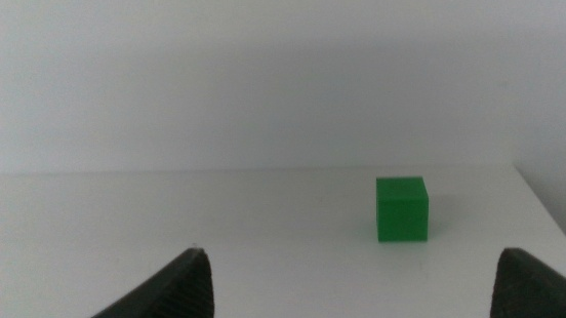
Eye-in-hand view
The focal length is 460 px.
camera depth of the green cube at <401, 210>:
46 centimeters
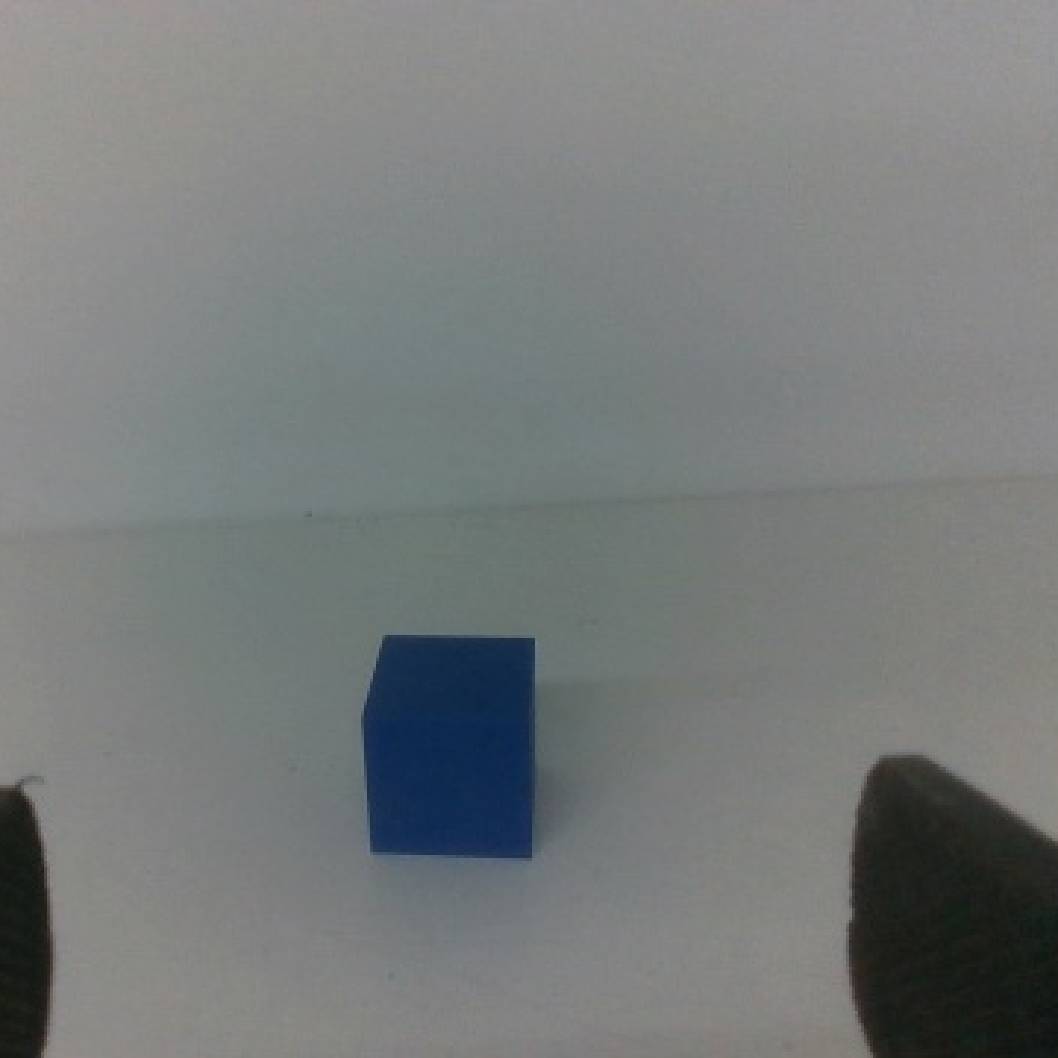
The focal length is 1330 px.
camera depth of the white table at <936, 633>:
52 centimeters
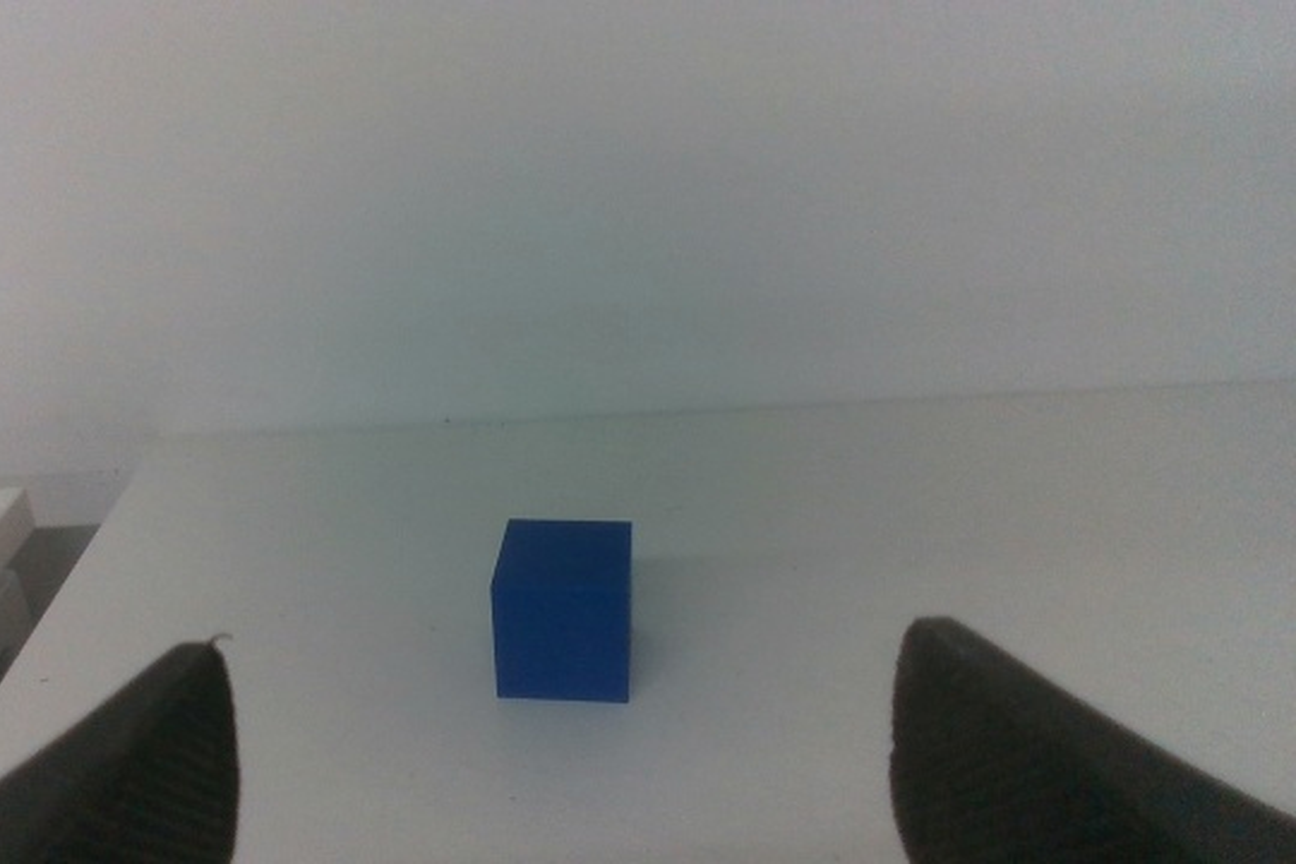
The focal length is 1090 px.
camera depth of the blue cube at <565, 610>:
40 centimeters
